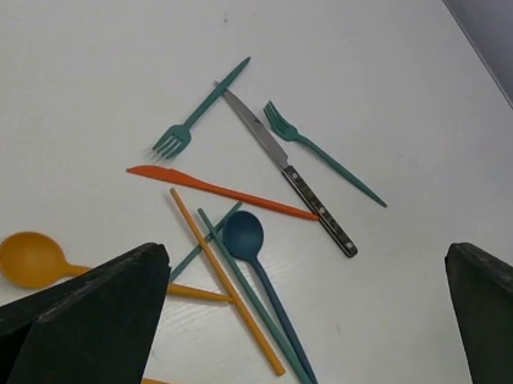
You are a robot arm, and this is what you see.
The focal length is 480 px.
Q: For a narrow frame that holds only half the photo, right or left, which half should go in so the orange spoon located at x=29, y=259 is excluded? Answer in JSON.
A: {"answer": "right"}
Q: If the gripper moved a little to the right in this view, would it get closer to the blue spoon located at x=243, y=232? Answer in JSON.
A: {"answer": "no"}
Q: Which word, right or left, makes 'the thin dark grey knife located at x=257, y=128 is not to the ___ of the gripper' true from the camera's view? Answer in JSON.
A: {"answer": "right"}
Q: If the orange spoon located at x=29, y=259 were shoved straight away from the blue spoon located at x=243, y=232, which way would it slide in the camera's view, left or right? Answer in JSON.
A: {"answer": "left"}
Q: Would it be accurate to say the thin dark grey knife located at x=257, y=128 is farther from the camera than the orange spoon located at x=29, y=259? Answer in JSON.
A: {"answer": "yes"}
Q: A person facing the same way as the camera: which side of the orange knife located at x=159, y=173 is the thin dark grey knife located at x=257, y=128 on for them, left or right? Answer in JSON.
A: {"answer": "right"}
